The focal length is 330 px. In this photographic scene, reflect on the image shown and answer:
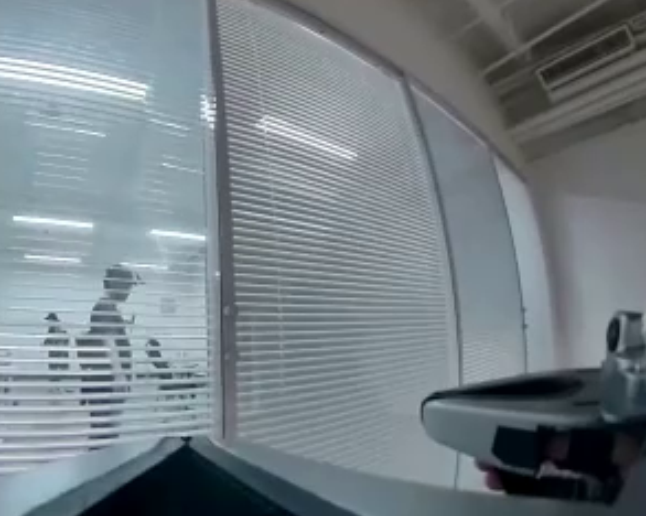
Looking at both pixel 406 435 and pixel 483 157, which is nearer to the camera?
pixel 406 435

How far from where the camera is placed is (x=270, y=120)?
2.740 feet

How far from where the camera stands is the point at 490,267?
158.2 cm

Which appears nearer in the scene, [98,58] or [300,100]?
[98,58]

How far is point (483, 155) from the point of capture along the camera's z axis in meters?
1.889

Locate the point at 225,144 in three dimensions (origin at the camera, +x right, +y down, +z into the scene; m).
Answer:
(-0.203, -0.259, 0.714)

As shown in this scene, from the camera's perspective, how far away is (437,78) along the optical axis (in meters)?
1.685

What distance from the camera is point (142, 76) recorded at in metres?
0.601

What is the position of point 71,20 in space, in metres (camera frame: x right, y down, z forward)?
(-0.482, -0.547, 0.503)

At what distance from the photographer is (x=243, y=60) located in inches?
32.61

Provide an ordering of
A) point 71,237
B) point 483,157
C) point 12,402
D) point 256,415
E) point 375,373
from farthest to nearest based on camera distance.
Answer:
1. point 483,157
2. point 375,373
3. point 256,415
4. point 71,237
5. point 12,402

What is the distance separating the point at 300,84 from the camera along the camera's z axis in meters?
0.965

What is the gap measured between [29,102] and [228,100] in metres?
0.453

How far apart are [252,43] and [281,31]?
0.165 m

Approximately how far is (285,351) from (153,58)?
72.8 centimetres

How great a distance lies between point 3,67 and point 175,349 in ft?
2.127

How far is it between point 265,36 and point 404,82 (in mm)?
739

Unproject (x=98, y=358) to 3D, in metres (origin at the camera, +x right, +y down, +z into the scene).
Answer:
(-0.354, 0.166, 0.438)

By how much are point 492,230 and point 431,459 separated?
43.34 inches

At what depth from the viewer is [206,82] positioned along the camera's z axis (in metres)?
0.719

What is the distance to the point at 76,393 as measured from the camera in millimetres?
398

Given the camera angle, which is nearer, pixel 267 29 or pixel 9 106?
pixel 9 106

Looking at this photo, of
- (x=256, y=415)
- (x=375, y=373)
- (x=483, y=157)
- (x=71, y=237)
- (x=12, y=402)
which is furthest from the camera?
(x=483, y=157)
